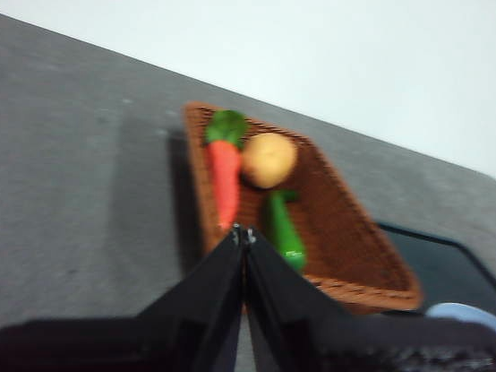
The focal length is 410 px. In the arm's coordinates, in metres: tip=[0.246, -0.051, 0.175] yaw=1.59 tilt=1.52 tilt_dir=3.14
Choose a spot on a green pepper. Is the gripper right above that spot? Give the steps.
Green pepper: pixel (284, 229)
Going straight down, the gripper lands: below the image
Offset right in the image: about 0.087 m
Offset up in the image: about 0.210 m
Image right, in the arm's axes = (cos(yaw), sin(yaw)) = (cos(1.59), sin(1.59)) = (-0.019, 1.000)
Image up, in the arm's axes = (-sin(yaw), cos(yaw)) = (-1.000, -0.019)
Move = offset right * image right + offset up * image up = 0.087 * (-0.019, 1.000) + 0.210 * (-1.000, -0.019) = (-0.212, 0.083) m
Goal = tip + move = (0.246, -0.051) + (-0.212, 0.083) = (0.034, 0.032) m
Distance to move = sqrt((-0.212)^2 + 0.083^2) = 0.228 m
Lined up (within 0.02 m)? 0.228 >= 0.02, so no
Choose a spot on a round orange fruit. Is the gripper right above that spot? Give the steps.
Round orange fruit: pixel (269, 160)
Going straight down, the gripper lands: below the image
Offset right in the image: about 0.068 m
Offset up in the image: about 0.309 m
Image right, in the arm's axes = (cos(yaw), sin(yaw)) = (cos(1.59), sin(1.59)) = (-0.019, 1.000)
Image up, in the arm's axes = (-sin(yaw), cos(yaw)) = (-1.000, -0.019)
Move = offset right * image right + offset up * image up = 0.068 * (-0.019, 1.000) + 0.309 * (-1.000, -0.019) = (-0.310, 0.062) m
Goal = tip + move = (0.246, -0.051) + (-0.310, 0.062) = (-0.064, 0.011) m
Distance to move = sqrt((-0.310)^2 + 0.062^2) = 0.316 m
Lined up (within 0.02 m)? 0.316 >= 0.02, so no
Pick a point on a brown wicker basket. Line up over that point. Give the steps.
Brown wicker basket: pixel (345, 286)
Going straight down, the gripper lands: below the image
Offset right in the image: about 0.124 m
Offset up in the image: about 0.134 m
Image right, in the arm's axes = (cos(yaw), sin(yaw)) = (cos(1.59), sin(1.59)) = (-0.019, 1.000)
Image up, in the arm's axes = (-sin(yaw), cos(yaw)) = (-1.000, -0.019)
Move = offset right * image right + offset up * image up = 0.124 * (-0.019, 1.000) + 0.134 * (-1.000, -0.019) = (-0.136, 0.121) m
Goal = tip + move = (0.246, -0.051) + (-0.136, 0.121) = (0.110, 0.070) m
Distance to move = sqrt((-0.136)^2 + 0.121^2) = 0.182 m
Lined up to begin with (within 0.02 m)? 0.182 >= 0.02, so no
